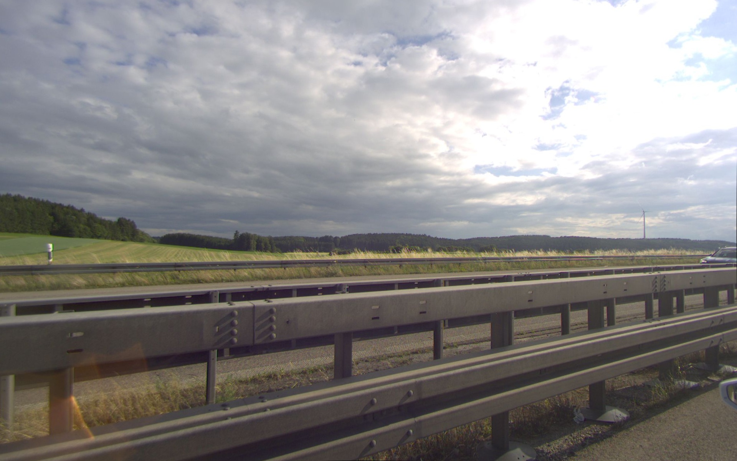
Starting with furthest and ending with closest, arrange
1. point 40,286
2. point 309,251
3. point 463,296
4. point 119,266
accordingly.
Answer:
point 309,251 > point 119,266 > point 40,286 > point 463,296

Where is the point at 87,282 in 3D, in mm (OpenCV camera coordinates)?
(-9260, 1535, 12324)

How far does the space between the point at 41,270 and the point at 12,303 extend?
13.3ft

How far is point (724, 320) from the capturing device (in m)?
4.30

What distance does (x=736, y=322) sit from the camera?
4.31 metres

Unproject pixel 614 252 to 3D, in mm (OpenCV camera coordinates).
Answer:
(18574, 1458, 28902)

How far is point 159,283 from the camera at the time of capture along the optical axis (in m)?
12.6

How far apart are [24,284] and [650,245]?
4229 centimetres

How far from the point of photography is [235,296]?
32.1 feet

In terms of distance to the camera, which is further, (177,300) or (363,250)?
(363,250)

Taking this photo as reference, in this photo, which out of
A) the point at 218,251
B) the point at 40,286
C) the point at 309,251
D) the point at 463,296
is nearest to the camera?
the point at 463,296

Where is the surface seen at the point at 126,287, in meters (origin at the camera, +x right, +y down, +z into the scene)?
(-7.38, 1.56, 11.41)

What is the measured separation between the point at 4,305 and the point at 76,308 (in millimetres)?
1757

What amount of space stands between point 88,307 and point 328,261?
9710mm

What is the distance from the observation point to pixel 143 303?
346 inches

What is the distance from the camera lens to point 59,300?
29.8 feet

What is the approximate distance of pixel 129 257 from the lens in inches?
526

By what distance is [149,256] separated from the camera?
46.7ft

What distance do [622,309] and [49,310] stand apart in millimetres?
12947

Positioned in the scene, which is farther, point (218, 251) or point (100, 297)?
point (218, 251)

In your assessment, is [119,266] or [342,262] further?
[342,262]

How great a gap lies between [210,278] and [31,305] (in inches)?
232

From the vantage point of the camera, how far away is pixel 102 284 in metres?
12.3
